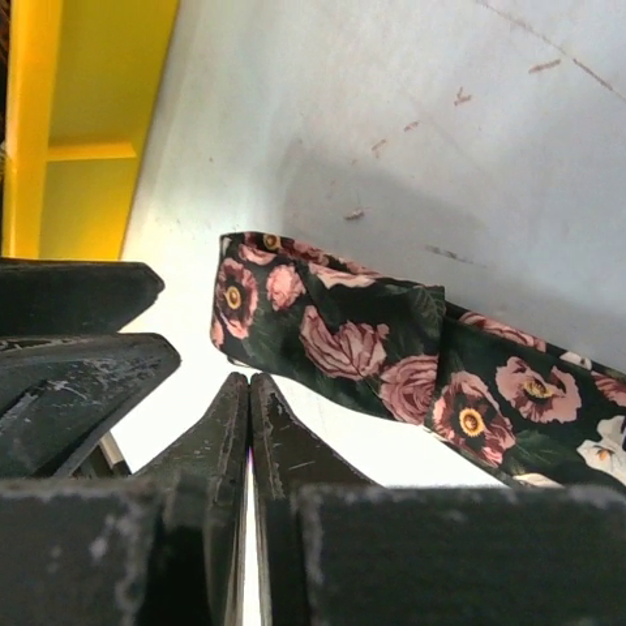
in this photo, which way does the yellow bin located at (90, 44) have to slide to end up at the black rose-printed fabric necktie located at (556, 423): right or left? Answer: right
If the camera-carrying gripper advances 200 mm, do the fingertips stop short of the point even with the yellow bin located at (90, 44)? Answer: no
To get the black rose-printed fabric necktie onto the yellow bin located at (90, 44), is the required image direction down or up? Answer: up
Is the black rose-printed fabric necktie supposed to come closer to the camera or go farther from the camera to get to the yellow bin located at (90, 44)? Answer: farther
